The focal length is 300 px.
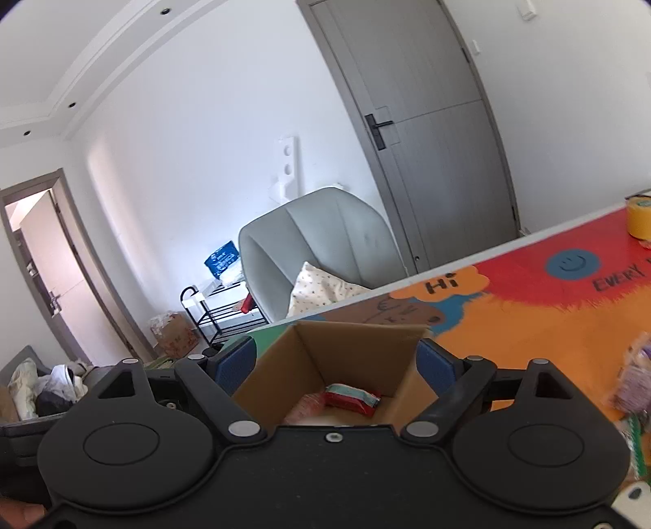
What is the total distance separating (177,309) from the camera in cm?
241.7

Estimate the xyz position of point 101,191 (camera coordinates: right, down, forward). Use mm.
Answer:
(-2032, -667, 2023)

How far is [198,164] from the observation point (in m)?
1.876

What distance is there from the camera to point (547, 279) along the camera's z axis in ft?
1.165

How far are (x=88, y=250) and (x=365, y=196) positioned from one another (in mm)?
2394

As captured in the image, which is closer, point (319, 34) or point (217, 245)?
point (319, 34)

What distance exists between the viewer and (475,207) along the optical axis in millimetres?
1811

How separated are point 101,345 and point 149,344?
0.605 m

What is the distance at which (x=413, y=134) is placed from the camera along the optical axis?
1.676 metres

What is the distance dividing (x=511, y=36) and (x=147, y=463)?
5.239 ft

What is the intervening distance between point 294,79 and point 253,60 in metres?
0.321

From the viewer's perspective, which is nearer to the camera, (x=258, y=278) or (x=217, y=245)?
(x=258, y=278)

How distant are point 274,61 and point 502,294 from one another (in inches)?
74.07

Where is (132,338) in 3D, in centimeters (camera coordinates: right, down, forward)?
(-189.8, 66.5, 236.0)

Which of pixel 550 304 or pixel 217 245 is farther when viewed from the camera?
pixel 217 245

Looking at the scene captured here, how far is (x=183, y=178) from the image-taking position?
1924 millimetres

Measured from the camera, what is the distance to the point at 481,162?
5.545ft

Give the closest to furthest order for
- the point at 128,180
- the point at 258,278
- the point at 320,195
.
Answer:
the point at 258,278 → the point at 320,195 → the point at 128,180

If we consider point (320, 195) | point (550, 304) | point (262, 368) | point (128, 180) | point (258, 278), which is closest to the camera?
point (262, 368)

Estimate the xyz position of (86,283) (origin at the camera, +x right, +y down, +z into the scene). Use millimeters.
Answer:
(-2287, 136, 2112)

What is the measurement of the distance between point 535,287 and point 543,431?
1.270 ft

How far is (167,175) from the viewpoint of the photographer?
6.310ft

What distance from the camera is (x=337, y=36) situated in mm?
1465
